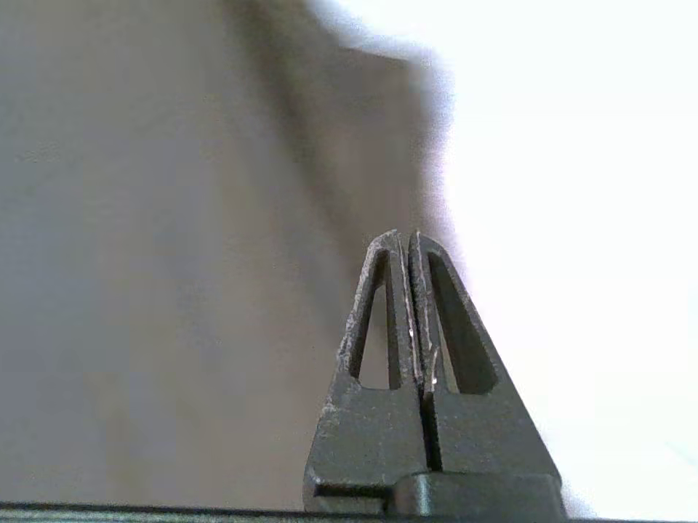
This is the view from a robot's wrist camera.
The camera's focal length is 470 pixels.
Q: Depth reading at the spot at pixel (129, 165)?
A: 0.226 metres.
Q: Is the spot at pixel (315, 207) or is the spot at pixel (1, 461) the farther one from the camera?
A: The spot at pixel (1, 461).
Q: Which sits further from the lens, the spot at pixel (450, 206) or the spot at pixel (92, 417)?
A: The spot at pixel (92, 417).
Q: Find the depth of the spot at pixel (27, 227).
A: 0.252 metres.
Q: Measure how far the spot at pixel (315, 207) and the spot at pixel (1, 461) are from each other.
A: 0.259 metres.
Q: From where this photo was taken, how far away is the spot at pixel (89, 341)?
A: 0.243 metres.
